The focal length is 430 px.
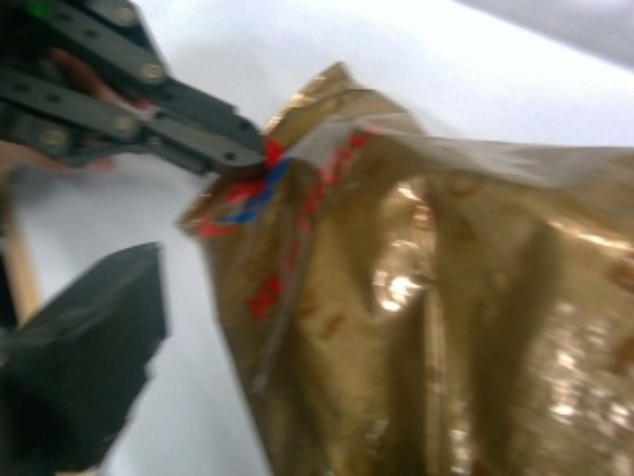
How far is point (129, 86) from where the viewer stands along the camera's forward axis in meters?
0.149

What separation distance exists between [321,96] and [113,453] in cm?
15.8

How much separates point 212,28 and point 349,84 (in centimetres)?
10.6

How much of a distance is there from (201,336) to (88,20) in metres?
0.116

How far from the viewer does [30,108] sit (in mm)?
135

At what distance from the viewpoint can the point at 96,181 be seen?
224 millimetres

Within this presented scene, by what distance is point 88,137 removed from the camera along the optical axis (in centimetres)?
14.3

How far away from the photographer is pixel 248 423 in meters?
0.141

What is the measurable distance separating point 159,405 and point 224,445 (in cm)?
3.3

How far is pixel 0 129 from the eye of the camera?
0.439ft

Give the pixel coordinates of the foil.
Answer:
[508,318]

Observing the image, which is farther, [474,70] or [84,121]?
[474,70]

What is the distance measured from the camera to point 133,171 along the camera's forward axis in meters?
0.215

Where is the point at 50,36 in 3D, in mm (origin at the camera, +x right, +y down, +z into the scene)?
(-90, -68, 143)

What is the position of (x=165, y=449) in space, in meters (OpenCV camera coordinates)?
(-0.053, 0.074, 0.150)

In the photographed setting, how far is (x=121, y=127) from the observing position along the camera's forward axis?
14.0cm

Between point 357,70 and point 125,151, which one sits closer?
point 125,151

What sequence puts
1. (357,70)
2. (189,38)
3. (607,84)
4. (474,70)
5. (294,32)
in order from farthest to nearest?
(189,38) > (294,32) > (357,70) > (474,70) > (607,84)
